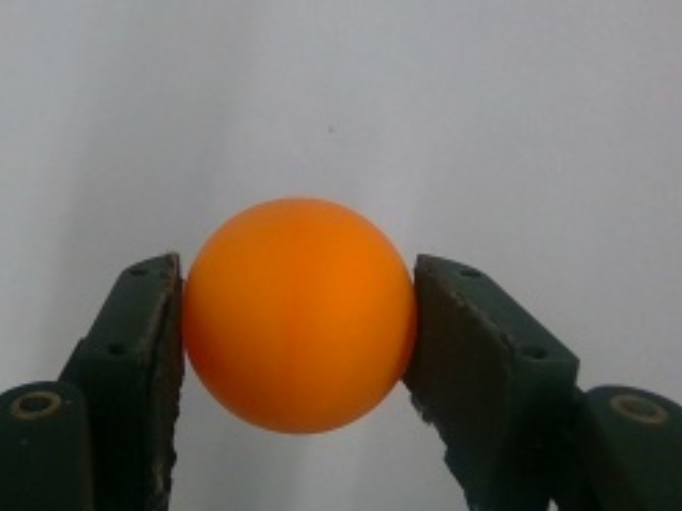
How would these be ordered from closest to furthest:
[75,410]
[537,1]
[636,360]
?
[75,410] < [636,360] < [537,1]

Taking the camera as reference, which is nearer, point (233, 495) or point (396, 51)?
point (233, 495)

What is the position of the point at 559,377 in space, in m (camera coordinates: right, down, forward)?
(0.023, 0.013, 0.070)

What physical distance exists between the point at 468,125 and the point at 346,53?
0.171 feet

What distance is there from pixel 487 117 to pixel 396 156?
0.03 metres

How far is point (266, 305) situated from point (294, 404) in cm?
1.5

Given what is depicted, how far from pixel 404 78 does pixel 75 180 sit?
133 mm

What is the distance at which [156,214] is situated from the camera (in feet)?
0.73

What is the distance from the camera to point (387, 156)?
0.724 ft

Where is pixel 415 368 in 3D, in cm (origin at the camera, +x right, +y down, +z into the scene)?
(1.1, 1.8, 9.6)

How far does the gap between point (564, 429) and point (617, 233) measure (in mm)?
156

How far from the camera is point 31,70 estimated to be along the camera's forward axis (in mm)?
237

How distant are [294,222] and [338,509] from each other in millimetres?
144

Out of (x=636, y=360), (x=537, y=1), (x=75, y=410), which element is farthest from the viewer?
(x=537, y=1)

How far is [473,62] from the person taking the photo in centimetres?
22.4

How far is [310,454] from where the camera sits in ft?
0.68

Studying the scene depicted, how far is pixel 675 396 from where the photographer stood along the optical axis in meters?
0.20

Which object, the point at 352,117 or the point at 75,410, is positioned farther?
the point at 352,117

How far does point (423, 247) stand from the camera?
215mm

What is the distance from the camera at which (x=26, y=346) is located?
0.716 ft

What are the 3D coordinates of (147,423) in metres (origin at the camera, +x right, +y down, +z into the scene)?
(-0.023, 0.020, 0.068)

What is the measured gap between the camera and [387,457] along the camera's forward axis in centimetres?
20.4
